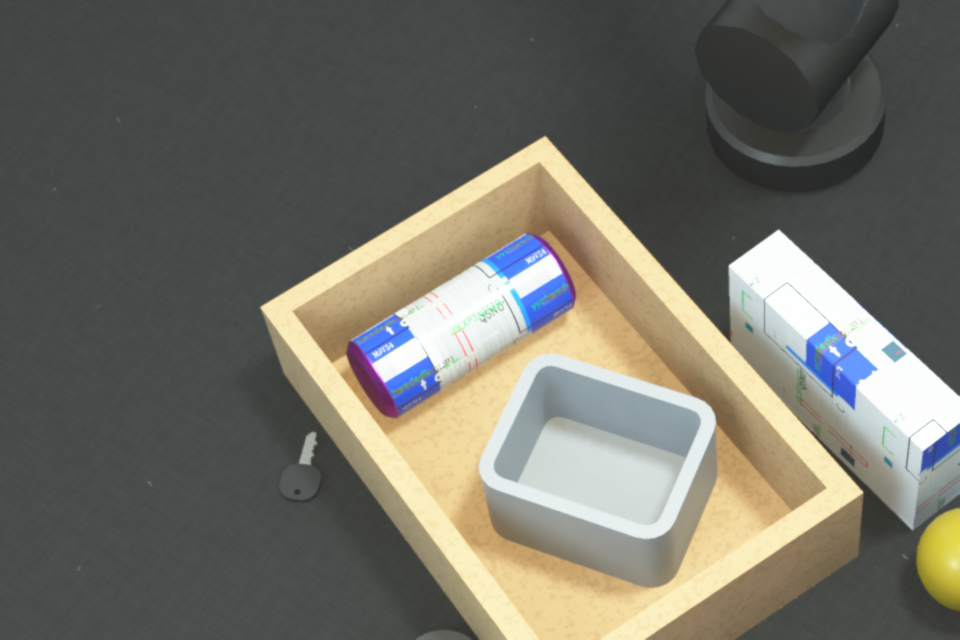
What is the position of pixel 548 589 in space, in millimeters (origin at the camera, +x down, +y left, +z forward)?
(151, -38, 1234)

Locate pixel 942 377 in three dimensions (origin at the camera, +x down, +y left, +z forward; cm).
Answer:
(3.4, -27.0, 128.3)

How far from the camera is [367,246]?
1.286 metres

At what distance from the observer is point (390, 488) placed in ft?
3.978

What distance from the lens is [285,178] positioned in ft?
4.639

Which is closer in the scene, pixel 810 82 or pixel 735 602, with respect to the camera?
pixel 735 602

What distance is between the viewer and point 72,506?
1.300 metres

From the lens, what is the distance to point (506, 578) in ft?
4.071

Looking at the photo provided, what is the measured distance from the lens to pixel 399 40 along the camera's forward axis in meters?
1.466

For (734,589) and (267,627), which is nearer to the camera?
(734,589)

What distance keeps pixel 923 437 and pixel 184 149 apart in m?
0.538

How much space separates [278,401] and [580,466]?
0.625 feet

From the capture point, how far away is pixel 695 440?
120.6 cm

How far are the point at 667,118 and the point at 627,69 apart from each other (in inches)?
1.91

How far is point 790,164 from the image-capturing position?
1338mm

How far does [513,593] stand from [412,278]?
205mm
